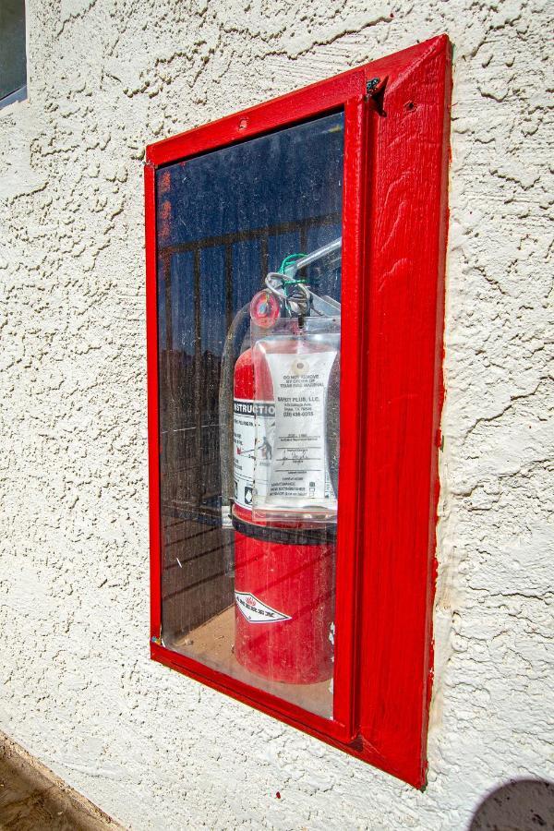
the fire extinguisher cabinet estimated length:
27.9 inches
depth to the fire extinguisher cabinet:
32.0 inches
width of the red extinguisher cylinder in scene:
4.5 inches
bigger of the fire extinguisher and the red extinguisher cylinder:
the fire extinguisher
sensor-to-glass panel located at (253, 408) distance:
34.0 inches
